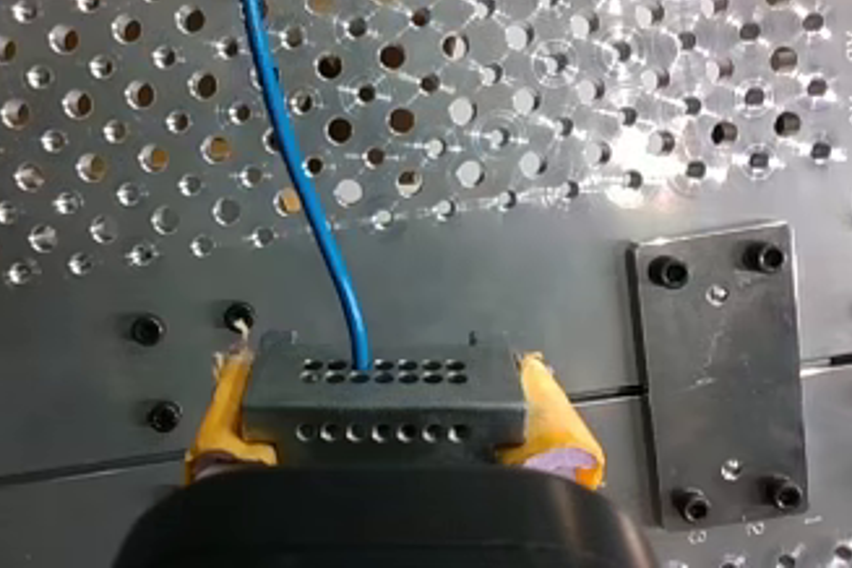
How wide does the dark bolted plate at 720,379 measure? Close to 5.1 cm.
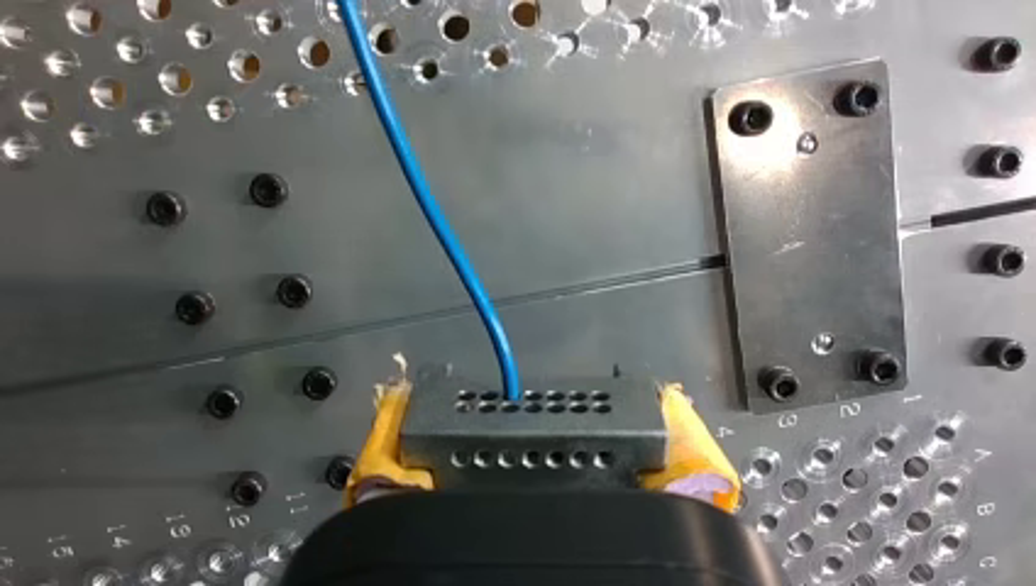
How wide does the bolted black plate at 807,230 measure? Close to 5.1 cm.
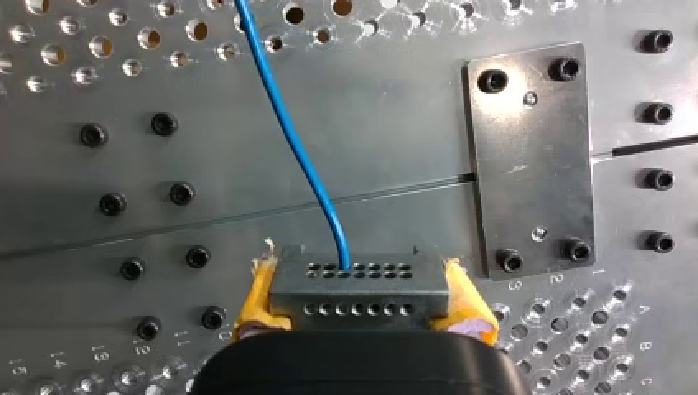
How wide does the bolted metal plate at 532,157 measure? Close to 5.1 cm.
